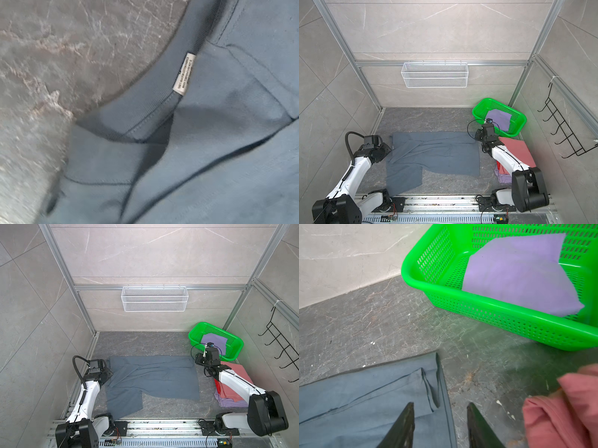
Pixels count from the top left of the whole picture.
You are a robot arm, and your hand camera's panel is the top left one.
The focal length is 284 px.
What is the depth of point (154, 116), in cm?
18.9
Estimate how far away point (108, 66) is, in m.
0.18
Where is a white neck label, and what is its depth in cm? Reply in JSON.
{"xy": [184, 72], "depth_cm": 19.6}
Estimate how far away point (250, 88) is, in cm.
21.0
